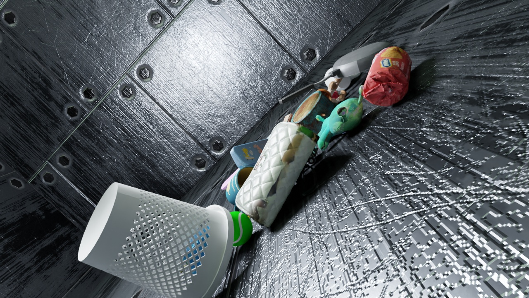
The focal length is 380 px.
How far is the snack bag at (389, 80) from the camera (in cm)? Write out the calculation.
Endpoints: (387, 47), (387, 106)
Actual size ~ 11.1 cm
Size in pixels = 106 - 47 = 59 px
Depth = focal length * actual size / size in pixels = 380 * 11.1 / 59 = 71.5 cm
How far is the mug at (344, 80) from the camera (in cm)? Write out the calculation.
Endpoints: (326, 71), (358, 76)
Actual size ~ 10.0 cm
Size in pixels = sqrt((358 - 326)**2 + (76 - 71)**2) = 32 px
Depth = focal length * actual size / size in pixels = 380 * 10.0 / 32 = 118.8 cm
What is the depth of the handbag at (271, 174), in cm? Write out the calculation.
Endpoints: (302, 125), (251, 218)
Actual size ~ 20.1 cm
Size in pixels = sqrt((302 - 251)**2 + (218 - 125)**2) = 106 px
Depth = focal length * actual size / size in pixels = 380 * 20.1 / 106 = 72.1 cm
